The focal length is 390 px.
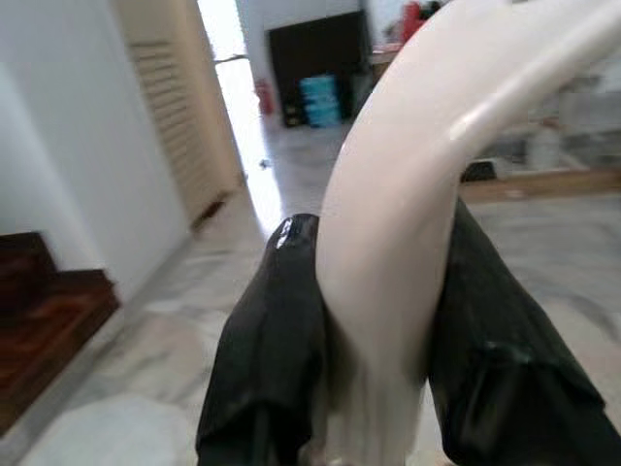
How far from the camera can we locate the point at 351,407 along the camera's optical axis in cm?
7.3

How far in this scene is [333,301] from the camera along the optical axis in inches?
2.41

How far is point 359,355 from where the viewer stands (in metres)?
0.065

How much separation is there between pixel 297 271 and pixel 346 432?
37mm

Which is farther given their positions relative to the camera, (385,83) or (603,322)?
(603,322)

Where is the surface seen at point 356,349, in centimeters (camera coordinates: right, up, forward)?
(0.7, -2.1, 6.4)

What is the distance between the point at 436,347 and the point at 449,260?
1.4cm

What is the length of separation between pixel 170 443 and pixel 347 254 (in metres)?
1.038

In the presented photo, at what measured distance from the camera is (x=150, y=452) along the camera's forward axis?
0.891m

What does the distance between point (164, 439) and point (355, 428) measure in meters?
1.018

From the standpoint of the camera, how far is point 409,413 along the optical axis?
0.255 ft

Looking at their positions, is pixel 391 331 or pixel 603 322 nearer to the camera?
pixel 391 331

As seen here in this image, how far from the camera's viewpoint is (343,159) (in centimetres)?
6.0

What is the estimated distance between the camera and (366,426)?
0.249ft

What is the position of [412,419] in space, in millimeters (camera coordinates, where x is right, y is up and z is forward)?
(21, -41, 81)

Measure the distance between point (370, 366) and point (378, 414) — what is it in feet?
0.048

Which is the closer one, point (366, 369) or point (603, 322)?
point (366, 369)

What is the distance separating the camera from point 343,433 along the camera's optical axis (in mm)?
77

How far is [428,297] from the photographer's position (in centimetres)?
6.1

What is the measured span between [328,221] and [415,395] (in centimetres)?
4.0

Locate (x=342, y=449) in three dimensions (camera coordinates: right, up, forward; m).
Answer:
(0.006, -0.046, 0.080)
